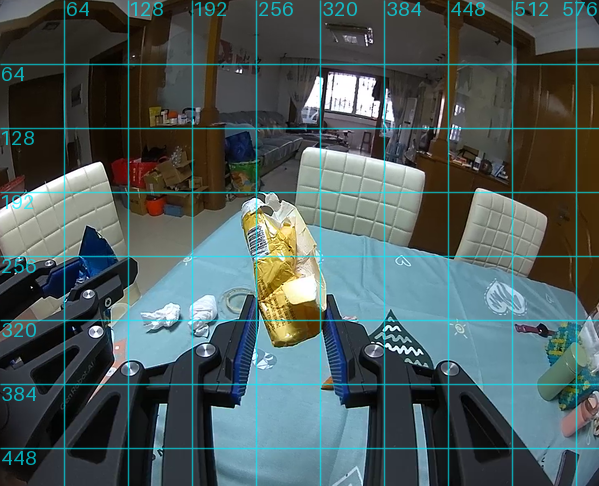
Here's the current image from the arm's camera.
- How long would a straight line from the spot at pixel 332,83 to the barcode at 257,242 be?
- 20.1ft
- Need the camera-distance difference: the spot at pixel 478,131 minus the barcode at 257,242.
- 5.6ft
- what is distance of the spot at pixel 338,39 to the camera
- 10.3ft
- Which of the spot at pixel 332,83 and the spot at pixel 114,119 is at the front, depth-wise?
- the spot at pixel 114,119
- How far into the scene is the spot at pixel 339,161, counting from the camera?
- 2.4ft
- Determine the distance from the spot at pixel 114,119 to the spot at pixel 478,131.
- 14.3ft
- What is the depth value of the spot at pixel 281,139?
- 14.2ft
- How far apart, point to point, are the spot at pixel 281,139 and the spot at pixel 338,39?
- 7.0ft
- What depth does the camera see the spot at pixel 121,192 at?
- 7.4ft
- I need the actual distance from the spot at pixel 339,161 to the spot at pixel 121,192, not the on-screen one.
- 8.5ft
